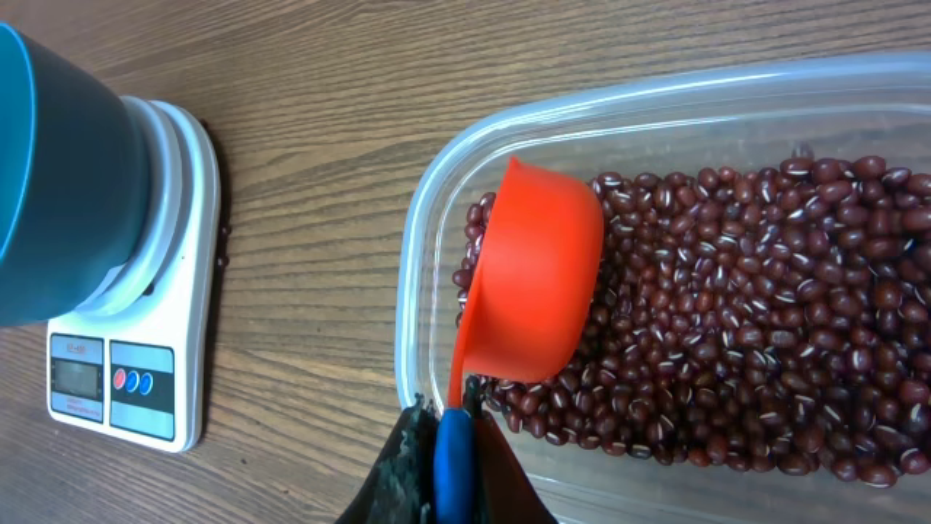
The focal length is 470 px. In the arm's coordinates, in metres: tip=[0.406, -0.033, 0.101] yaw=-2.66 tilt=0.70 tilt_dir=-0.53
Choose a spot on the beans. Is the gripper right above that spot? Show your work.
Beans: at (757, 320)
Spot straight below the gripper: (549, 392)
Error right in the image ≈ 0.063 m
Error up in the image ≈ 0.023 m
Image right, in the arm's axes = (cos(yaw), sin(yaw)) = (cos(-2.66), sin(-2.66)) = (-0.886, -0.463)
Image up, in the arm's axes = (-sin(yaw), cos(yaw)) = (0.463, -0.886)
Move = error right × image right + error up × image up = 0.063 × (-0.886, -0.463) + 0.023 × (0.463, -0.886) = (-0.045, -0.050) m
New position = tip + move = (0.406, -0.033) + (-0.045, -0.050) = (0.361, -0.083) m
Distance to move = √((-0.045)² + (-0.050)²) = 0.067 m
Lined up (within 0.02 m)? 0.067 ≥ 0.02, so no
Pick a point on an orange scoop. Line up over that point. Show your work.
Orange scoop: at (538, 277)
Spot straight below the gripper: (549, 392)
Error right in the image ≈ 0.010 m, after correcting for the viewing angle (in raw pixels, the point is left of the landing spot)
Error up in the image ≈ 0.033 m
Image right, in the arm's axes = (cos(yaw), sin(yaw)) = (cos(-2.66), sin(-2.66)) = (-0.886, -0.463)
Image up, in the arm's axes = (-sin(yaw), cos(yaw)) = (0.463, -0.886)
Move = error right × image right + error up × image up = 0.010 × (-0.886, -0.463) + 0.033 × (0.463, -0.886) = (0.006, -0.034) m
New position = tip + move = (0.406, -0.033) + (0.006, -0.034) = (0.412, -0.067) m
Distance to move = √(0.006² + (-0.034)²) = 0.035 m
Lined up already (within 0.02 m)? 0.035 ≥ 0.02, so no
